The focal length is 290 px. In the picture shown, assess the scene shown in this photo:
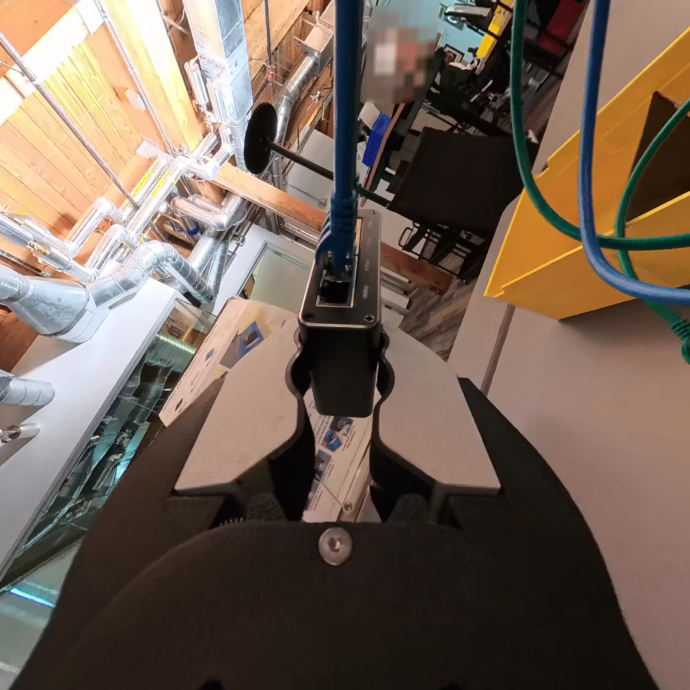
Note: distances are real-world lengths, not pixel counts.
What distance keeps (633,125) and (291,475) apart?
0.502m

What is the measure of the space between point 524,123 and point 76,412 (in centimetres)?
525.3

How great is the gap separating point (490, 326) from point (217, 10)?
113.82 inches

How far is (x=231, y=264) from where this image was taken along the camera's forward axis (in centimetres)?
413.0

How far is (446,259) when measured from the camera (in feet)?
11.845

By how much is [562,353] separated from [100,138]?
11.895 ft

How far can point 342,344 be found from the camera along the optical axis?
10.1 cm

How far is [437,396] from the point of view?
0.086 metres

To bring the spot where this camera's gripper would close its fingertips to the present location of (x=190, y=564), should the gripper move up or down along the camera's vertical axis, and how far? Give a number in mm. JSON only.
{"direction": "down", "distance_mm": 45}

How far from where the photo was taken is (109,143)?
255.9 cm

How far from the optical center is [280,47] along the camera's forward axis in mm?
3849

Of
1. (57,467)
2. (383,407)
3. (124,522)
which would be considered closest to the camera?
(124,522)

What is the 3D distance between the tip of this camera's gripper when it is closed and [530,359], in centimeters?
36.9

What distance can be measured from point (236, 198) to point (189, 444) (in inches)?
145.13

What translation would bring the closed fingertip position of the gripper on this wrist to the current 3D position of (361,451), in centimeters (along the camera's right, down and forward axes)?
(2.5, 16.5, 27.7)

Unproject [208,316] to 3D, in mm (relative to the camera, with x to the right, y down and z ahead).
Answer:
(-1548, -319, 3276)

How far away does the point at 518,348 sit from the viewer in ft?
1.445

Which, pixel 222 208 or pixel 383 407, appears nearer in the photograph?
pixel 383 407

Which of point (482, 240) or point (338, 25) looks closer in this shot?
point (338, 25)

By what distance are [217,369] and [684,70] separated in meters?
0.680

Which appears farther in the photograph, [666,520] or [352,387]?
[666,520]

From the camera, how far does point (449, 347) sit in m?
2.457

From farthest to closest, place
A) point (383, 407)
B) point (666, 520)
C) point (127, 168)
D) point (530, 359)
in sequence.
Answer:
point (127, 168) → point (530, 359) → point (666, 520) → point (383, 407)

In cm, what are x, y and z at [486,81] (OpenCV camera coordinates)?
(165.0, -307.3, 337.0)

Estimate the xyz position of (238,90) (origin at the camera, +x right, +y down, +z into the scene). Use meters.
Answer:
(-0.938, -2.245, 2.548)

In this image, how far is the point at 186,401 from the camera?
1.751 feet

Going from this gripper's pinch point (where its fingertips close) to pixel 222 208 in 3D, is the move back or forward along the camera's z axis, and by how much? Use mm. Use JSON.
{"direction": "forward", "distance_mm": 3025}
